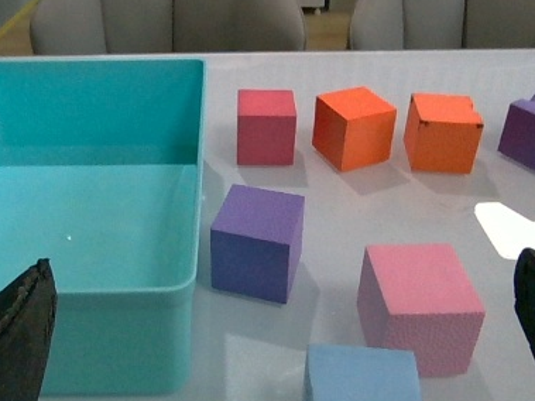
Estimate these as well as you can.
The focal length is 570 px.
Operator: Is the pink cube at pixel (421, 305) positioned to the left or right of the gripper in this frame? Use a full sentence.
Robot: In this image, the pink cube at pixel (421, 305) sits on the gripper's right.
Operator: Tell me whether the jaws would still fall short of the purple cube at pixel (257, 226) once pushed 16 cm along their axis. Return a boolean.
Robot: true
Operator: Along the gripper's pointing direction, would the pink cube at pixel (421, 305) lie beyond a 30 cm advance? Return a boolean.
Robot: false
Operator: Should the gripper go up or down in the onboard camera view so it's aimed squarely at the pink cube at pixel (421, 305)? Use a full sentence.
Robot: Aiming the end effector at the pink cube at pixel (421, 305) requires, in the camera image, a move down.
